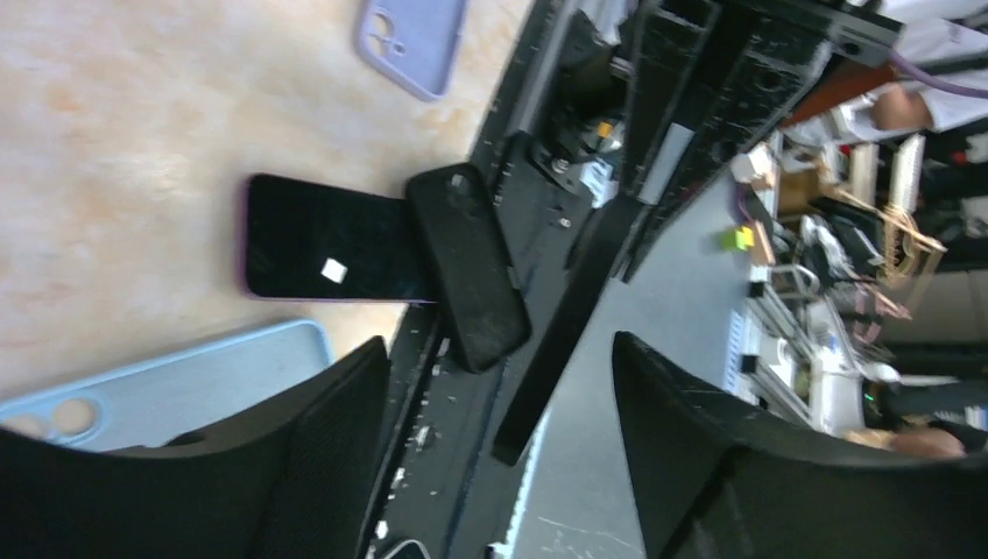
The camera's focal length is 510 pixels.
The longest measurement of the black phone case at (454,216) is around 15 centimetres.
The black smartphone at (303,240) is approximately 7 centimetres in width.
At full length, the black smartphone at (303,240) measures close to 11 centimetres.
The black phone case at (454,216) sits 37 centimetres from the camera.
